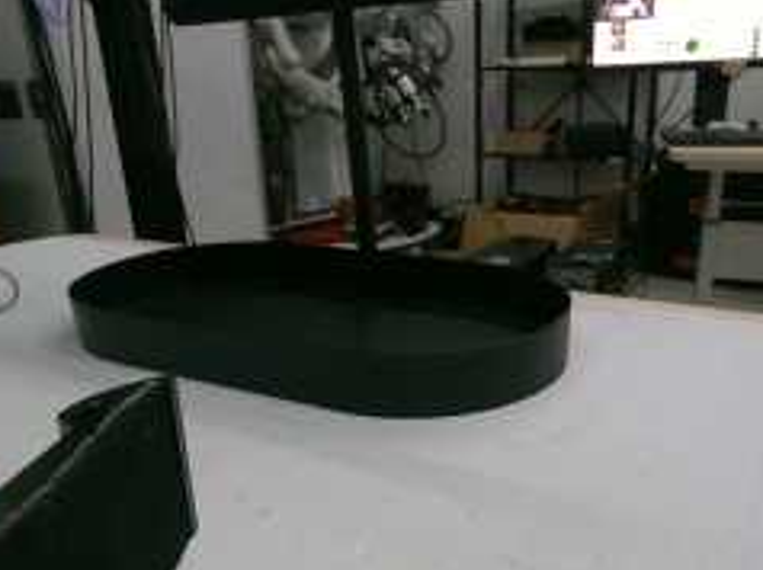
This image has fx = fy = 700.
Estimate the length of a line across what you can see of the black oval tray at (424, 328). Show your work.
Actual size ≈ 25.6 cm
Opposite edges: (70, 303), (565, 353)
Size in the image = √((565 − 70)² + (353 − 303)²) = 498 px
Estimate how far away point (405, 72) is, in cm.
309.7
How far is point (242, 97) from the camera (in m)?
2.57
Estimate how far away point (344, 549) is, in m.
0.22
